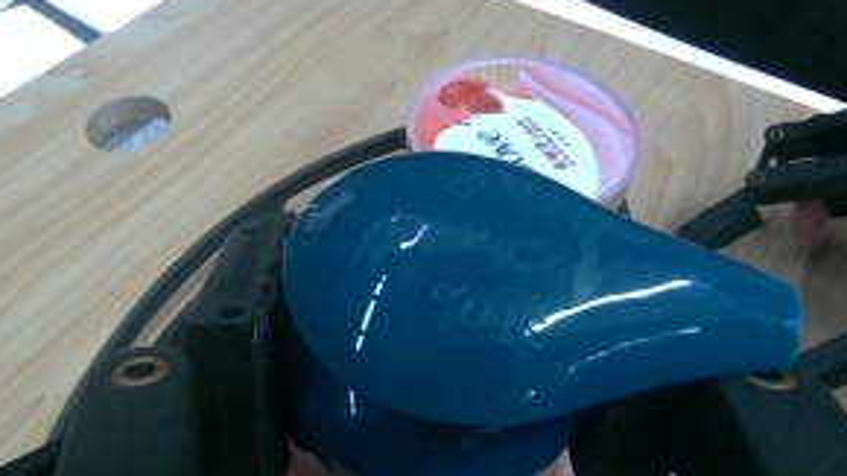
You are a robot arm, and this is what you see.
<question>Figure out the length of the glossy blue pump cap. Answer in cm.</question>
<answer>approx. 5.4 centimetres</answer>
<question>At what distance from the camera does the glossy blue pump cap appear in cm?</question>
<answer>approx. 7.1 centimetres</answer>
